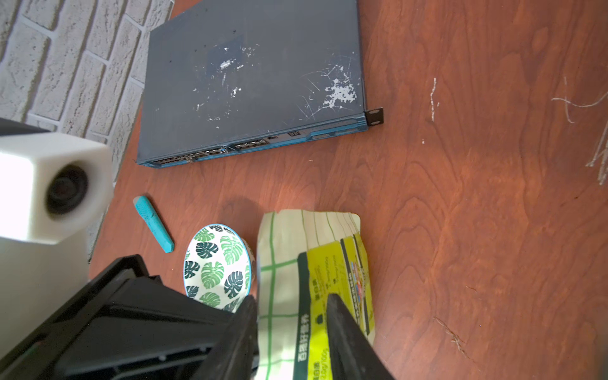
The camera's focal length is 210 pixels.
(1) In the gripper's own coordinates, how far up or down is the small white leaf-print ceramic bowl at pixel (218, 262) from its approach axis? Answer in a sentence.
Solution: Move 17.2 cm down.
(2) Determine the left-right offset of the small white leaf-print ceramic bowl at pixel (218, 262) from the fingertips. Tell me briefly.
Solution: 12.6 cm left, roughly.
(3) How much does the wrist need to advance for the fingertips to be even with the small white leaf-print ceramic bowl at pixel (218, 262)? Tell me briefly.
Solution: 19.9 cm ahead.
